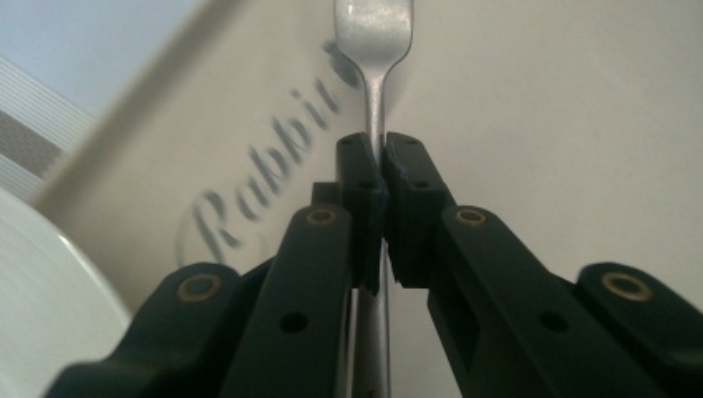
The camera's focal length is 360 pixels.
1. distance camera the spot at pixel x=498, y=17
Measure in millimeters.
145 mm
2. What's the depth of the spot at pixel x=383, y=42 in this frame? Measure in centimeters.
11.0 cm
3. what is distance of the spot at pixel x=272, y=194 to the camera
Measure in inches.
5.1 in
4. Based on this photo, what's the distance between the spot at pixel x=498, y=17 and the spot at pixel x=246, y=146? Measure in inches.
4.5 in
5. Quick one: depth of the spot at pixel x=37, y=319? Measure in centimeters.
8.9 cm
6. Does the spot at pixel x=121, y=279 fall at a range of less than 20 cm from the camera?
yes
